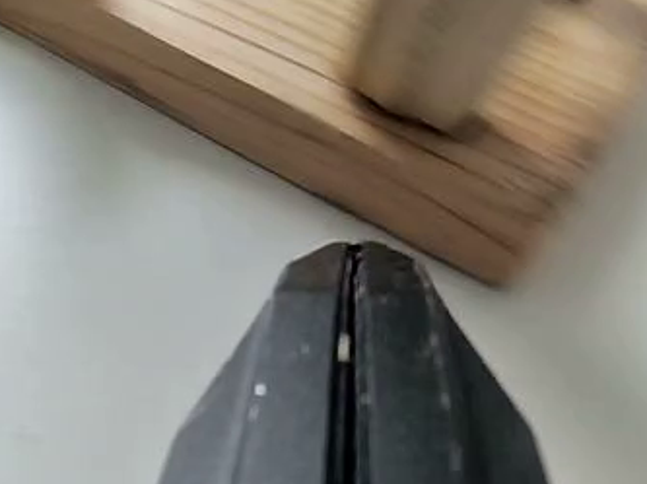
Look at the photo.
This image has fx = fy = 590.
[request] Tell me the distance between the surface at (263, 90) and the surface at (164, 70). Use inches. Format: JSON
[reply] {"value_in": 1.3}
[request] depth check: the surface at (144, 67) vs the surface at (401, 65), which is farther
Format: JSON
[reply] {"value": "surface at (144, 67)"}
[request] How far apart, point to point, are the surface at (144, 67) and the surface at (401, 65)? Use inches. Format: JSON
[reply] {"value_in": 2.9}
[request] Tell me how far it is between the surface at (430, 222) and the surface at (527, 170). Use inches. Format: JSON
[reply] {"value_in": 1.0}
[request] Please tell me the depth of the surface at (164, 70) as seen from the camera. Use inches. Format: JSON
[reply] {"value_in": 6.4}
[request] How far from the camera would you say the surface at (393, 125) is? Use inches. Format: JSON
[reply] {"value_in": 5.7}
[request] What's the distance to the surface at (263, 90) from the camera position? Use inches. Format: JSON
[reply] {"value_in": 5.8}
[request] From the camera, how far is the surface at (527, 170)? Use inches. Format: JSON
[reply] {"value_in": 5.5}
